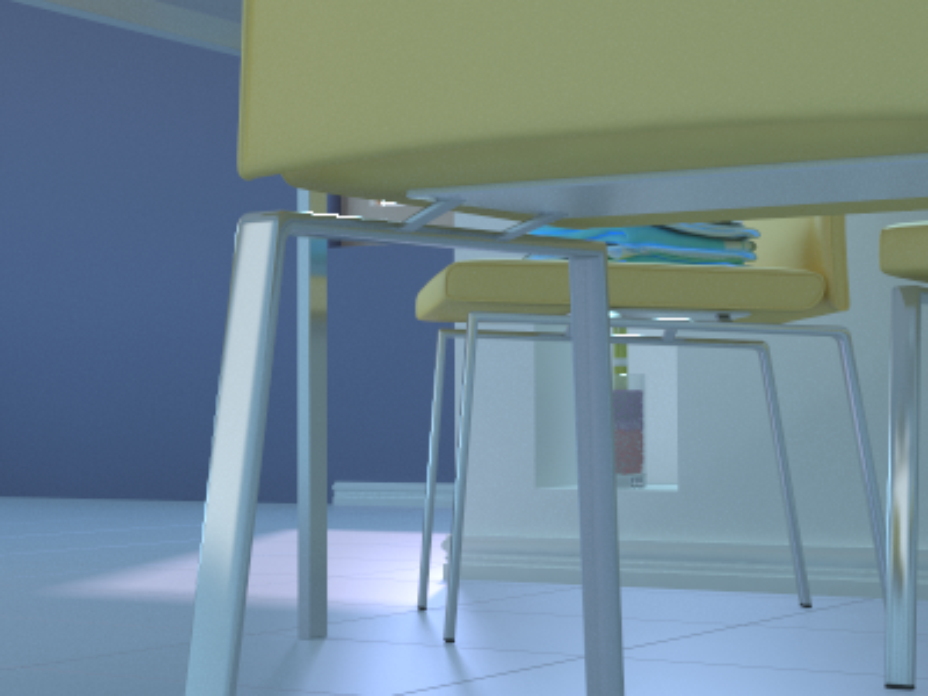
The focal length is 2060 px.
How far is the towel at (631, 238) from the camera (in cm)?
223.9
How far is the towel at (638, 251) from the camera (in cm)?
223.5
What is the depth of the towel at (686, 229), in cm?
223.7
